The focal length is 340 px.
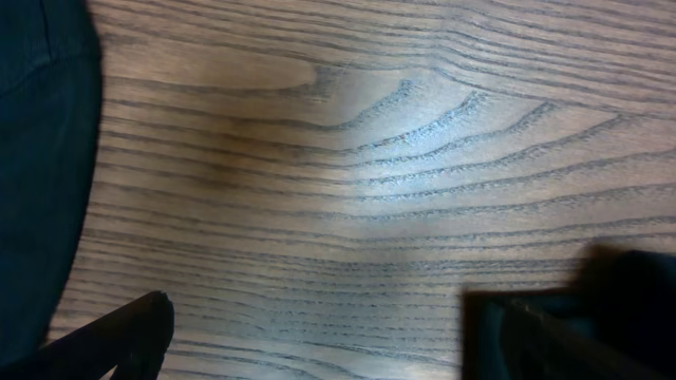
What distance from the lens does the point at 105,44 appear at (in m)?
0.14

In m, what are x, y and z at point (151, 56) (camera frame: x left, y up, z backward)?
(0.076, 0.055, -0.138)

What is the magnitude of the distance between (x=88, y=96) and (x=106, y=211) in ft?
0.15

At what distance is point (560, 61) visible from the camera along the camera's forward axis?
143mm

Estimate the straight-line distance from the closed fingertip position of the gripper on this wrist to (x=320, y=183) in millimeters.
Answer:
63

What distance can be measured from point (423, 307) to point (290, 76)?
116mm

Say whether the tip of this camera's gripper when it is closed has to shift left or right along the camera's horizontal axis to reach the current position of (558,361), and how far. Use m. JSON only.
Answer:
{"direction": "right", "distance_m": 0.047}

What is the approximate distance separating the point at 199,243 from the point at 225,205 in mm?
20

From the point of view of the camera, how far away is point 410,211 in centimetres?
14.9

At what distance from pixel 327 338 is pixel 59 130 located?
14.1 cm

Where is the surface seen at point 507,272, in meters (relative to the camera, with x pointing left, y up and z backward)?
(-0.076, -0.037, -0.154)

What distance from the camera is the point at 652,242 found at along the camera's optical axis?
154 millimetres

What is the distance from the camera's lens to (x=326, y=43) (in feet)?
0.46

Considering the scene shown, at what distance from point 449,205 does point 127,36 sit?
150 millimetres

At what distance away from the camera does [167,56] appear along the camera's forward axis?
138 mm

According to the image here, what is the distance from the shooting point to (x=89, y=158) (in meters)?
0.14

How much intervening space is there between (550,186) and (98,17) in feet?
0.66

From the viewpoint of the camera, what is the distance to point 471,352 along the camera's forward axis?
0.517 feet

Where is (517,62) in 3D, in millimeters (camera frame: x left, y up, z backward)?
(-75, 54, -143)

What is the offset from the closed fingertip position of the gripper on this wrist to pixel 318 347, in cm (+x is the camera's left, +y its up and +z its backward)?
(0.8, -3.7, -6.0)

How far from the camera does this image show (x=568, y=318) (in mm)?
156

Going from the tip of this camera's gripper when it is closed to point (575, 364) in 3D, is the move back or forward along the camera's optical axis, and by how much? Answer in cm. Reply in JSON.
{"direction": "back", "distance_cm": 2.8}
